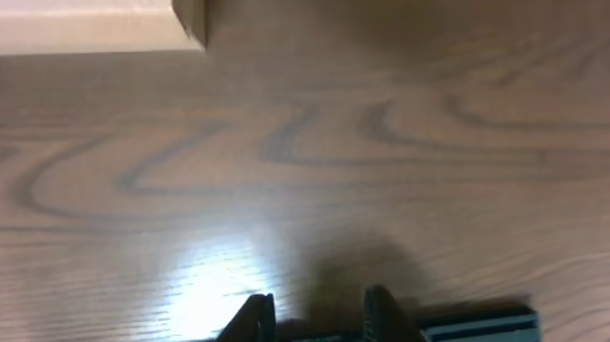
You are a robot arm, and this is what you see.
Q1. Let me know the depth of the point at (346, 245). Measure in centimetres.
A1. ~37.5 centimetres

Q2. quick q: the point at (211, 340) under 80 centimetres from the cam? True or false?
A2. True

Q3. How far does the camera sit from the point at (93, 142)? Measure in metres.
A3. ~0.370 metres

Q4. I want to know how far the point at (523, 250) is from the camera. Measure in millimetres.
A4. ~378 millimetres

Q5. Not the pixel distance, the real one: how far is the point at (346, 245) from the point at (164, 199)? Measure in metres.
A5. ~0.173 metres

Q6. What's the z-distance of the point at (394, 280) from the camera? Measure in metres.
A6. ~0.376 metres

